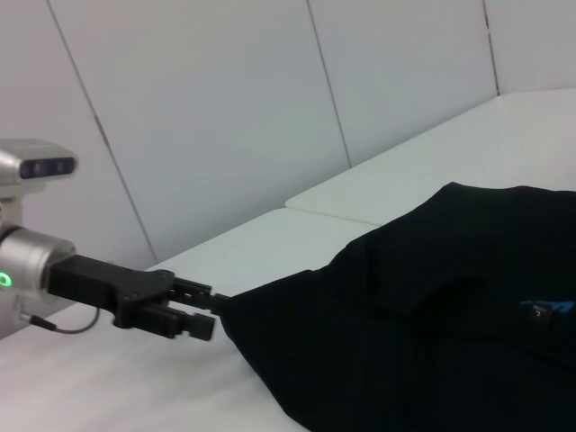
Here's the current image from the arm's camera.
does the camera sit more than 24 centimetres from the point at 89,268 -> yes
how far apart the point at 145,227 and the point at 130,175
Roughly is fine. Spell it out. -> nine centimetres
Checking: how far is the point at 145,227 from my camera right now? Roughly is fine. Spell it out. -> eighty-six centimetres
